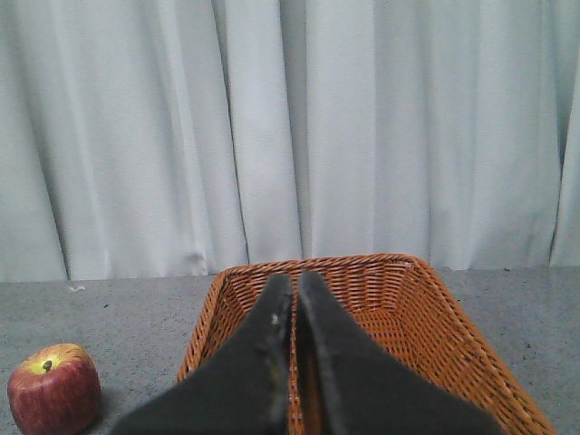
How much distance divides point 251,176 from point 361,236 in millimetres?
181

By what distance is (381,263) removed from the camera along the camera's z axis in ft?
1.725

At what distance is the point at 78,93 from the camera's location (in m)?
0.603

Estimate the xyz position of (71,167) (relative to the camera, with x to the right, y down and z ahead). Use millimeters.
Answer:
(-318, -46, 652)

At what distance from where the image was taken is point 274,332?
0.080 m

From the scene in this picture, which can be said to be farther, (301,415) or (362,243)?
(362,243)

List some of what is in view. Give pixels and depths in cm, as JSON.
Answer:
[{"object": "brown basket", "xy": [435, 317], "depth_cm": 42.6}, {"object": "apple", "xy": [53, 387], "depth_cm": 35.1}]

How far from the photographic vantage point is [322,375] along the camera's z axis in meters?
0.070

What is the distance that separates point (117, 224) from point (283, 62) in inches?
13.27

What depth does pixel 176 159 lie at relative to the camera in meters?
0.636

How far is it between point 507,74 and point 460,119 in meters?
0.077

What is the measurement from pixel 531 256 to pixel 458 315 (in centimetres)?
29.8

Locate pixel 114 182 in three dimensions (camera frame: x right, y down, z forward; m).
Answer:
(-0.251, -0.024, 0.641)

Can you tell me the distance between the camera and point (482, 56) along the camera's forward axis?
0.558 m

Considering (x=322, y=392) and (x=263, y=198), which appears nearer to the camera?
(x=322, y=392)

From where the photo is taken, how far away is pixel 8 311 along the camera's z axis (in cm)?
60.6

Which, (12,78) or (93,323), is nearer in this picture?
(93,323)

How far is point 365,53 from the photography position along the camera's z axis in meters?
0.563
